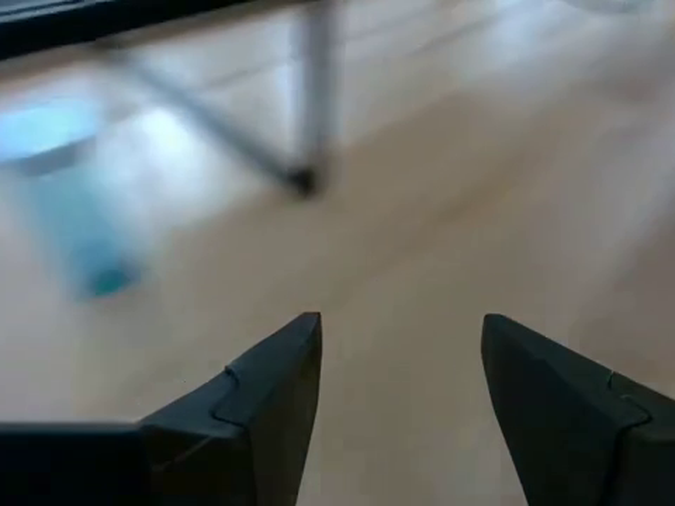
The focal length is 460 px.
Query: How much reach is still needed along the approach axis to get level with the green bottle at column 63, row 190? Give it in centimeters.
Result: 8.7
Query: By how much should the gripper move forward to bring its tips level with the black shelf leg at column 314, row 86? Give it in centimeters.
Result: 19.2
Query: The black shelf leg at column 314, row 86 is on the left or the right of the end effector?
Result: left
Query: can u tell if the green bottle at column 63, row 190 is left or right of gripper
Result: left
